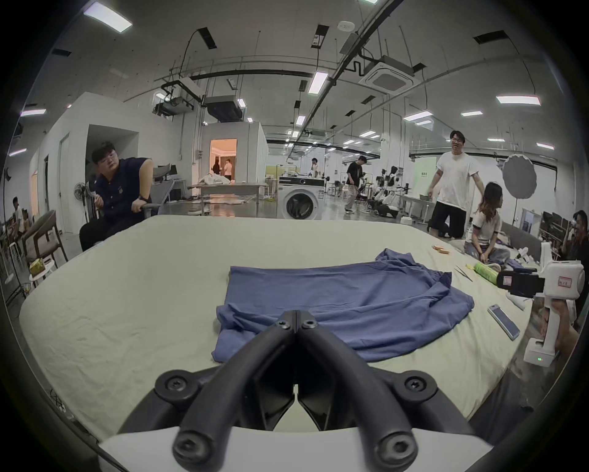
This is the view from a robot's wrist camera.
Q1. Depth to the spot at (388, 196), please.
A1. The spot at (388, 196) appears at a camera distance of 183.0 inches.

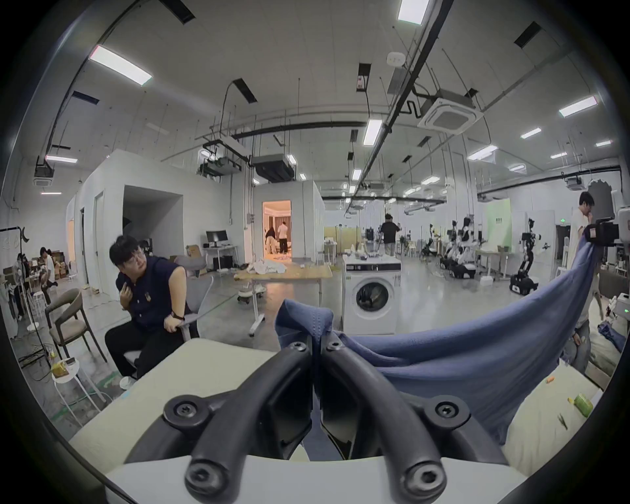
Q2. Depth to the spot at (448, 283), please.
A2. The spot at (448, 283) appears at a camera distance of 139.5 inches.

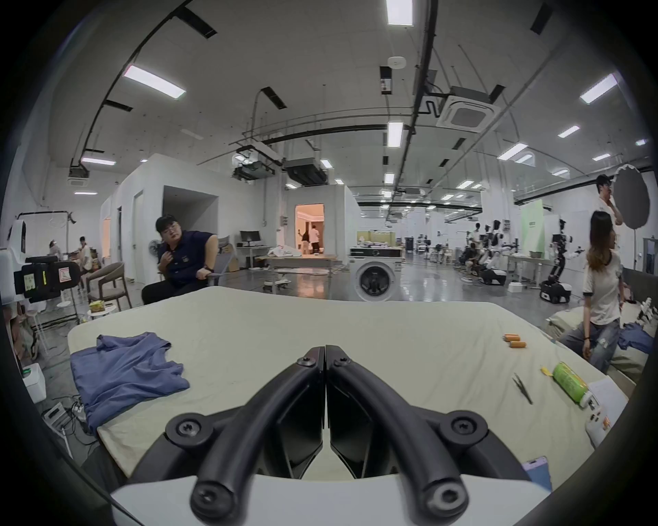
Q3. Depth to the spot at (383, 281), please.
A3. The spot at (383, 281) appears at a camera distance of 86.6 inches.

